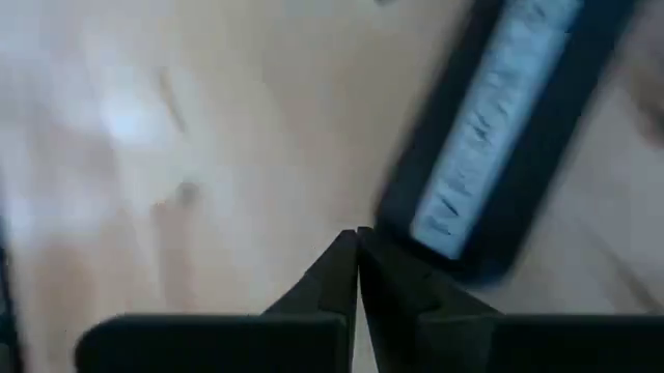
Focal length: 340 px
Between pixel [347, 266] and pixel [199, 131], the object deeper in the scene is pixel [199, 131].
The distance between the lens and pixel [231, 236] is 5.2 inches.
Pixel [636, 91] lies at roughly 3.5 inches from the camera.
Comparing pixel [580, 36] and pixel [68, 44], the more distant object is pixel [68, 44].
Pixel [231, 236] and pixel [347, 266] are 2.8 inches apart.
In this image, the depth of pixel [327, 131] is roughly 4.8 inches.
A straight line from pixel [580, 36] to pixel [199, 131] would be 5.3 inches long.
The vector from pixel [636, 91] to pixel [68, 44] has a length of 10.3 inches.
